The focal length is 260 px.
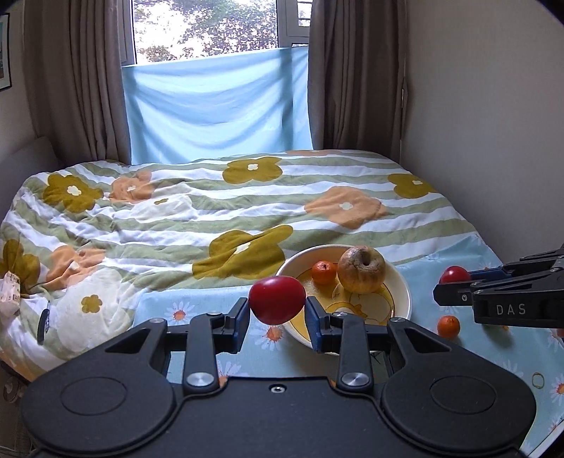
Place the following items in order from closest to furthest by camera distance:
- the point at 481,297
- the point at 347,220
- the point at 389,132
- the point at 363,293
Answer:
the point at 481,297, the point at 363,293, the point at 347,220, the point at 389,132

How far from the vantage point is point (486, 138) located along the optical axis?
2.424 ft

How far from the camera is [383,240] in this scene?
763 millimetres

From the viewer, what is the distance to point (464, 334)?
0.309m

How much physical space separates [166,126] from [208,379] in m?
1.635

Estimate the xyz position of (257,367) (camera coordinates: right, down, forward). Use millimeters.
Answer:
(-26, 154, 304)

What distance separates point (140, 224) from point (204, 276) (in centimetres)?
40.7

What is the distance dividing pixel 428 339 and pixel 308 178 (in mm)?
1037

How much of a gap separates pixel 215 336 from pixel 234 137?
1.555 m

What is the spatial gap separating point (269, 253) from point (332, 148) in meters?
1.067

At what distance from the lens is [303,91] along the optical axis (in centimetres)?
134.5

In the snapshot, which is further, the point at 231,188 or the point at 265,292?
the point at 231,188

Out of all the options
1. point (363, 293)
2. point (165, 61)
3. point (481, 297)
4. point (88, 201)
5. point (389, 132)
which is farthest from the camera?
point (389, 132)

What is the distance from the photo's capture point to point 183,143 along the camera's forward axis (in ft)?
4.738

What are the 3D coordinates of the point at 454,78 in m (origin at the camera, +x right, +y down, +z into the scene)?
(0.790, -0.745, 0.795)

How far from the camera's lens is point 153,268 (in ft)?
2.320

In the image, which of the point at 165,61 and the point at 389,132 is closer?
the point at 165,61

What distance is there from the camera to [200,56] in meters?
1.174

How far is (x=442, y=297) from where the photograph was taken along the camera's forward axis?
0.172 metres

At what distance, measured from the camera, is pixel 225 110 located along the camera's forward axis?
1.378 metres

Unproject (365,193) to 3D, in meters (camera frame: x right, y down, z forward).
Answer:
(0.340, -0.196, 0.968)

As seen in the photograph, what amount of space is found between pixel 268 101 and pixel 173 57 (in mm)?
638

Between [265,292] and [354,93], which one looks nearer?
[265,292]
